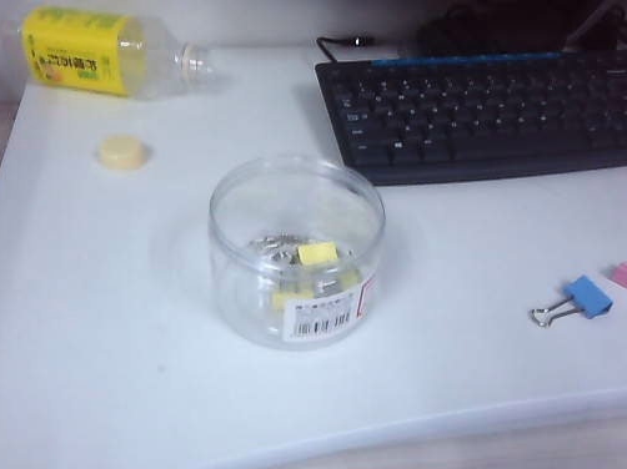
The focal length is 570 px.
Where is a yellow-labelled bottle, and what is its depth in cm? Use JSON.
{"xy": [121, 55], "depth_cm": 46.0}
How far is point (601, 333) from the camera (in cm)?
34.1
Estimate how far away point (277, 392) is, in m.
0.306
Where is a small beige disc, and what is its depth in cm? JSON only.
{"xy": [121, 152], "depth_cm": 42.7}
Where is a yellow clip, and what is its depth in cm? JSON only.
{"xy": [307, 252], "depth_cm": 36.3}
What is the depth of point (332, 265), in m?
0.291
